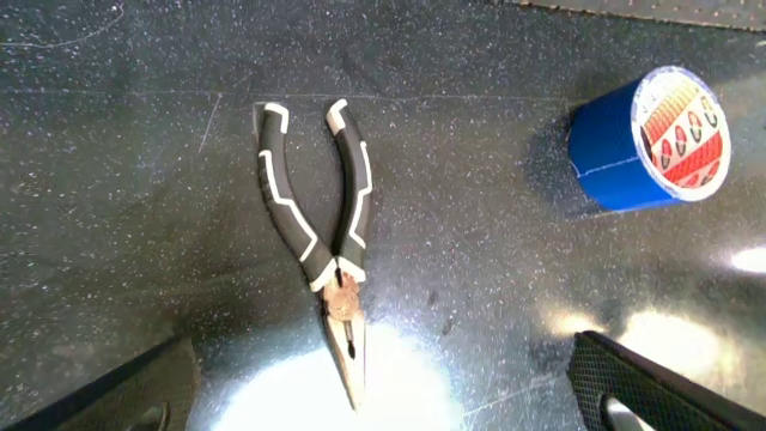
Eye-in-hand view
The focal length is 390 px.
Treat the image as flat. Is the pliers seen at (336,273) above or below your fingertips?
above
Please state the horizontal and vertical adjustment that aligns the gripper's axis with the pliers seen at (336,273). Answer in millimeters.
left 25 and down 39
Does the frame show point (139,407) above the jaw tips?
no
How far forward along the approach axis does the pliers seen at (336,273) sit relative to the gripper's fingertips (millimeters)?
91
